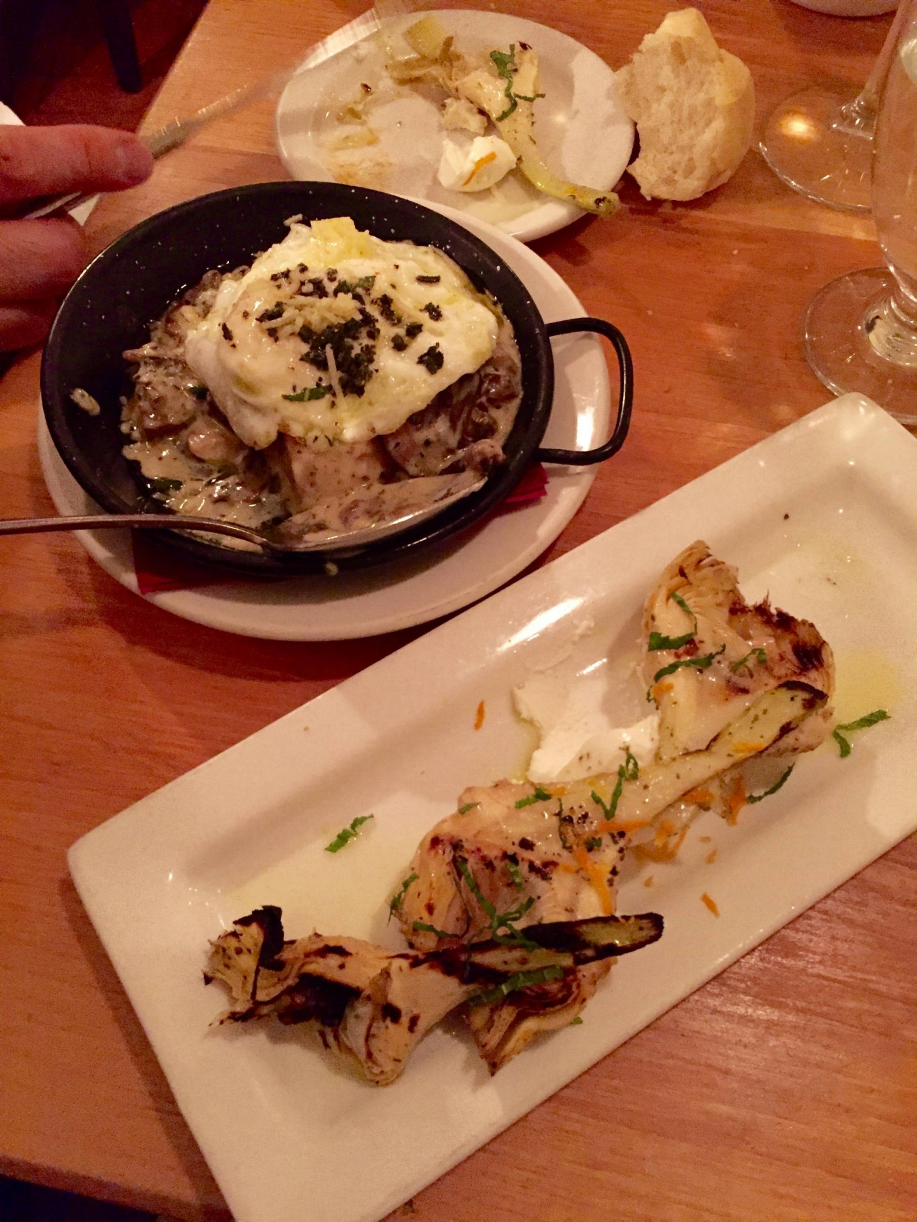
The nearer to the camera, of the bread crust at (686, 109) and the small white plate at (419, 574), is the small white plate.
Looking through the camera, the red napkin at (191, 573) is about 37.5cm away.
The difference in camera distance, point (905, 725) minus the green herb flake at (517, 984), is 6.5cm.
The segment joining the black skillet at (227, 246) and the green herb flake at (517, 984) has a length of 28.9cm.
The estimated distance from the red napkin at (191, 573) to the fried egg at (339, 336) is 9.0cm.
